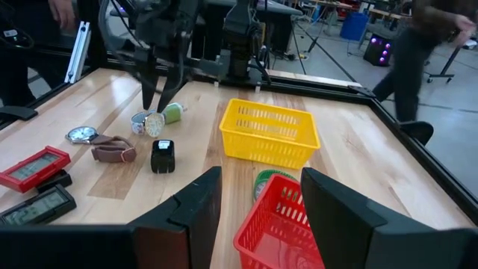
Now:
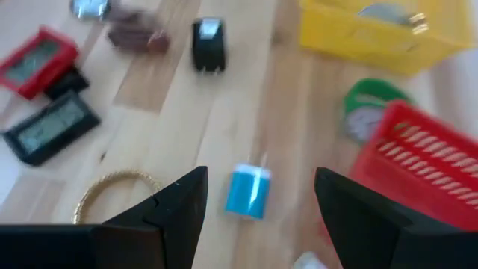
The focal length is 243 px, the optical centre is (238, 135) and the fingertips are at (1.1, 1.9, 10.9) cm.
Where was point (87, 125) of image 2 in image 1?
[66, 208]
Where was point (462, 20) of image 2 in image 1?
[313, 136]
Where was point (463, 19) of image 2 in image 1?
[313, 136]
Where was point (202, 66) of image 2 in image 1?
[156, 168]
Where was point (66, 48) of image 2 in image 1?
[62, 157]
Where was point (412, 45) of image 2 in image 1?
[288, 149]
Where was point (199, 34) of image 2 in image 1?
[157, 147]
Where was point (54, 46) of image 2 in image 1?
[53, 157]
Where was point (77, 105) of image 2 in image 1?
[60, 195]
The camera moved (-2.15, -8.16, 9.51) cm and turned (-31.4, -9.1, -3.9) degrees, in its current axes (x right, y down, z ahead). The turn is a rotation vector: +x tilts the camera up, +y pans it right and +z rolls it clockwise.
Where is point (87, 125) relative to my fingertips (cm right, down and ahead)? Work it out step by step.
Match in image 1: (66, 208)
Lens distortion: small
Without the rotation = (66, 208) rotated by (31.4, 9.1, 3.9) degrees = (119, 61)
Shift in y = 61 - 125 = -64 px
Pixels from centre = 61 - 135 = -74 px
Depth = (focal length * move down - pixels from centre * move ahead) / shift = (243 * (-8.16) - (-74) * 9.51) / (-64) = (-1982.88 - (-703.74)) / (-64) = -1279.14 / (-64) = 20.0 cm
Right of the camera ≈ -12.6 cm
Down from the camera ≈ -0.8 cm
From the fingertips = (right, down, depth) - fingertips = (-12.6, -0.8, 20.0) - (1.1, 1.9, 10.9) = (-13.7, -2.7, 9.1) cm
Would the fingertips close on that exact spot? no
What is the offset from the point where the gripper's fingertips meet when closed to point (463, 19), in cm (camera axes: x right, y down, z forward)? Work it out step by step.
Match in image 1: (313, 136)
Lens distortion: small
Without the rotation = (313, 136) rotated by (31.4, 9.1, 3.9) degrees = (381, -9)
Shift in x = 381 - 463 = -82 px
Pixels from centre = 381 - 238 = 143 px
Depth = (focal length * move right - pixels from centre * move ahead) / shift = (243 * (-2.15) - 143 * 9.51) / (-82) = (-522.45 - 1359.93) / (-82) = -1882.38 / (-82) = 23.0 cm
Right of the camera ≈ 21.5 cm
Down from the camera ≈ -11.0 cm
From the fingertips = (right, down, depth) - fingertips = (21.5, -11.0, 23.0) - (1.1, 1.9, 10.9) = (20.4, -12.9, 12.1) cm
Would the fingertips close on that exact spot? no
